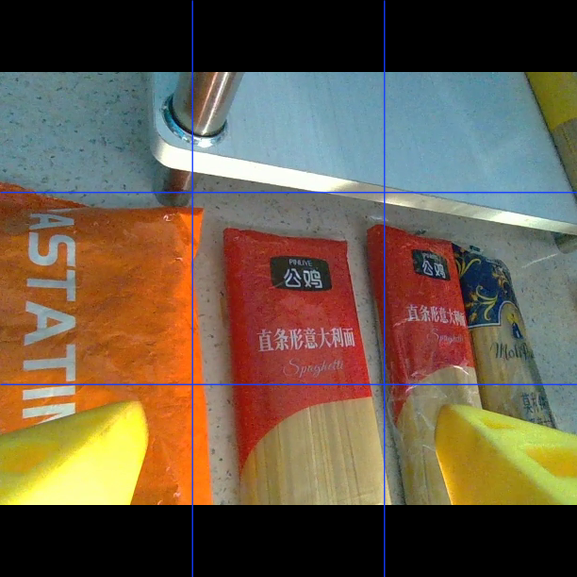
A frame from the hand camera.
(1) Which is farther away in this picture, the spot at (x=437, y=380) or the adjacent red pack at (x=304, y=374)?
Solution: The spot at (x=437, y=380).
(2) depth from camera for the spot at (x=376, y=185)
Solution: 0.221 m.
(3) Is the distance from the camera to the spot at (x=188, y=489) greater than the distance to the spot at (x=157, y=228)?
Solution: No.
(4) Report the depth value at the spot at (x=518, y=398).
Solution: 0.271 m.
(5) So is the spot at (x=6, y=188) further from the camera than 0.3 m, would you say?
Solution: No.
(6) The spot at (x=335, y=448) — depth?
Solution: 0.193 m.
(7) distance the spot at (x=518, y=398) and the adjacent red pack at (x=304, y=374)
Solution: 0.181 m.
